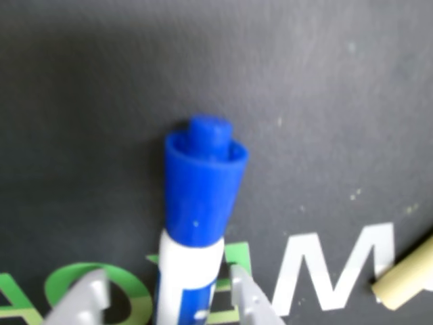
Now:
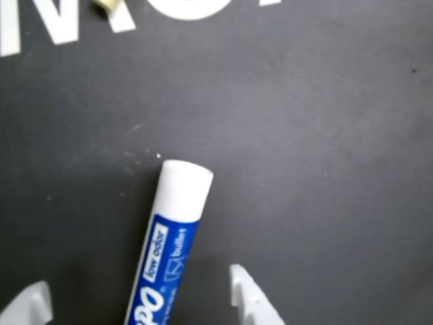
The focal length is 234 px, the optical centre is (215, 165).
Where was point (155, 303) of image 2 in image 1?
out of view
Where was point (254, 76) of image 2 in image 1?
out of view
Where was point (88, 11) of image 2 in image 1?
[360, 286]
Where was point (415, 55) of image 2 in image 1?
out of view
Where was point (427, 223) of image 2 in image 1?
out of view
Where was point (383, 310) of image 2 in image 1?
out of view
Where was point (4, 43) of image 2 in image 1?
[272, 303]
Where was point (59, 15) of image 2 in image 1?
[333, 288]
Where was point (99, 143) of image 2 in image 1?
out of view
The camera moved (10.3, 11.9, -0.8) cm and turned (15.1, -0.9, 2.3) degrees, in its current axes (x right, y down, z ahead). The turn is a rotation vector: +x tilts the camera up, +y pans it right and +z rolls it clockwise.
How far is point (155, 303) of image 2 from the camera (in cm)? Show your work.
Match in image 1: out of view, so can't triangulate
Estimated depth ≈ 8.7 cm
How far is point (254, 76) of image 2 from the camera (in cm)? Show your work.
Match in image 1: out of view, so can't triangulate
Estimated depth ≈ 8.8 cm
